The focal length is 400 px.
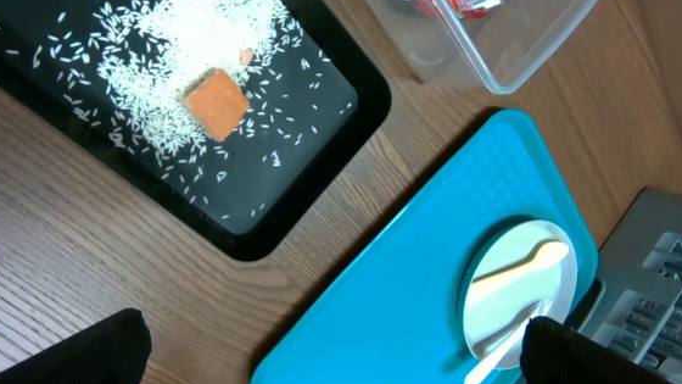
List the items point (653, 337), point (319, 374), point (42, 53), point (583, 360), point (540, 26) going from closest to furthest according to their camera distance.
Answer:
1. point (583, 360)
2. point (42, 53)
3. point (540, 26)
4. point (319, 374)
5. point (653, 337)

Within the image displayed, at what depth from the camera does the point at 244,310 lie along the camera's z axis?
13.77 inches

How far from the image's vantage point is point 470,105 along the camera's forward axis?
0.41 meters

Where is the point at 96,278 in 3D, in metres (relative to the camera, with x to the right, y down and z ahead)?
(-0.184, 0.065, 0.294)

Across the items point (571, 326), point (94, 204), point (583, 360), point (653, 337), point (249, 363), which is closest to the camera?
point (583, 360)

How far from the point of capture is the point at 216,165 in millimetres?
313

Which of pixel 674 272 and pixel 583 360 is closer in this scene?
pixel 583 360

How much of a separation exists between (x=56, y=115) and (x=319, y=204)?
8.20 inches

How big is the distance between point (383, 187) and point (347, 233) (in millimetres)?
56

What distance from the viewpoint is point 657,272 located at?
0.49 m

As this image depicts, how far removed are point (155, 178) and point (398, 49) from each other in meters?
0.24

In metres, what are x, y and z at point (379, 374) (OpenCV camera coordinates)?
(0.041, 0.197, 0.426)

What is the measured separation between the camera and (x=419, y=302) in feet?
1.41

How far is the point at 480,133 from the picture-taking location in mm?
408

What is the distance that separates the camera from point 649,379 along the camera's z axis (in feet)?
0.21

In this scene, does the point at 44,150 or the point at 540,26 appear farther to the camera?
the point at 540,26

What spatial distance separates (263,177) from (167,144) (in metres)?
0.08

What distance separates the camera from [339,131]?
0.35 metres

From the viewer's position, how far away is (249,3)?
0.30 metres

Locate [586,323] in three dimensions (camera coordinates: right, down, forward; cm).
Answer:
(31.4, 16.8, 50.6)

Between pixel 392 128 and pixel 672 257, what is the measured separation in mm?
406

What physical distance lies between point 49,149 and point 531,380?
1.016 feet

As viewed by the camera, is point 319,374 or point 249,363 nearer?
point 249,363
